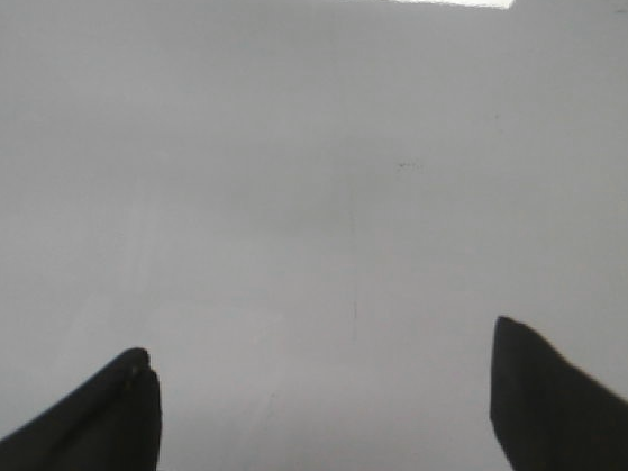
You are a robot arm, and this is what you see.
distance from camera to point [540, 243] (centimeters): 32
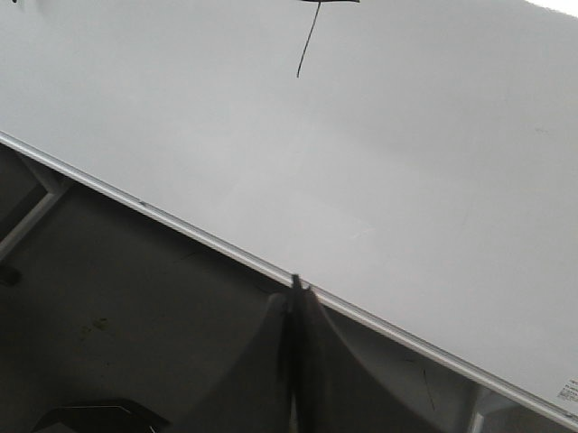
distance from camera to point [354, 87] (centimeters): 40
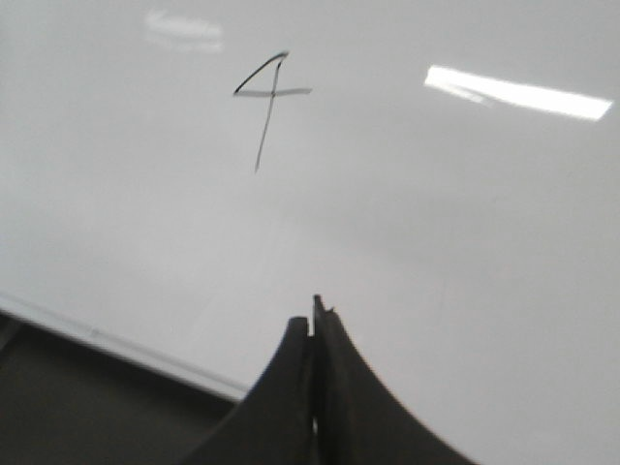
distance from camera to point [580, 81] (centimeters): 36
